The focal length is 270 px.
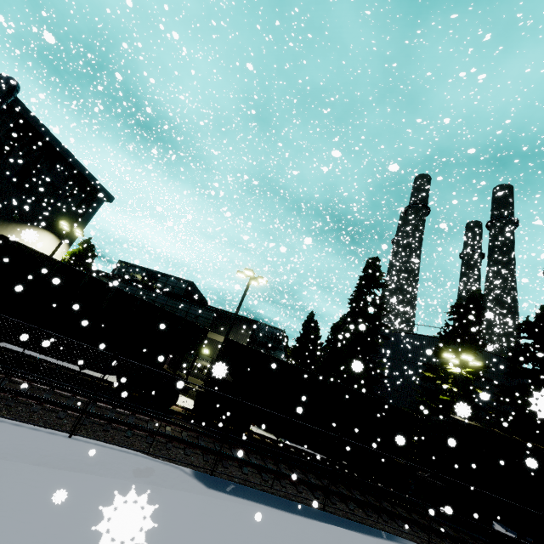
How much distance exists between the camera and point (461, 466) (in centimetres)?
1460

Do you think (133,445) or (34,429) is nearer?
(34,429)

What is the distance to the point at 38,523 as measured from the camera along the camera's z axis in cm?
367

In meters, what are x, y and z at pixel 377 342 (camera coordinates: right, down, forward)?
(11.19, 7.41, 28.75)

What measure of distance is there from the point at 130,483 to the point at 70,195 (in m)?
30.7

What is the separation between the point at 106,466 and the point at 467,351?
83.3ft

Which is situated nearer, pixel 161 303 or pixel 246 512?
pixel 246 512

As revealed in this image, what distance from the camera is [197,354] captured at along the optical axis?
548 inches

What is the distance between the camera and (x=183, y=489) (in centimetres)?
727

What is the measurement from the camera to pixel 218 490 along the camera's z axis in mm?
8203

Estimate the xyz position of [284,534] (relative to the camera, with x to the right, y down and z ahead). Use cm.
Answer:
(27, 578, 600)

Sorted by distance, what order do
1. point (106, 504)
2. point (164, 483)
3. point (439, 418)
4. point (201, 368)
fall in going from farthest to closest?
point (201, 368) → point (439, 418) → point (164, 483) → point (106, 504)

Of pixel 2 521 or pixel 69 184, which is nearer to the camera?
pixel 2 521

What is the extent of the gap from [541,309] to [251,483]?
28.1 m

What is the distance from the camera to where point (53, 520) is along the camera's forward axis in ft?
12.5

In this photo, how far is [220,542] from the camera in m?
4.80

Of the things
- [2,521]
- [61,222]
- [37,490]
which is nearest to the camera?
[2,521]

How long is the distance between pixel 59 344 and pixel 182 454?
6984mm

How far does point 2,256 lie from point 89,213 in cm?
2164

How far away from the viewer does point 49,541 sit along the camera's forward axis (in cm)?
345

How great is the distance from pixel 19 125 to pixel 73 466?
93.9ft

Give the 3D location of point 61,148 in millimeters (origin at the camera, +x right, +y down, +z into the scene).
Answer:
(-19312, -11353, 24969)

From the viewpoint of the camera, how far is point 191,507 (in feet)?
18.4
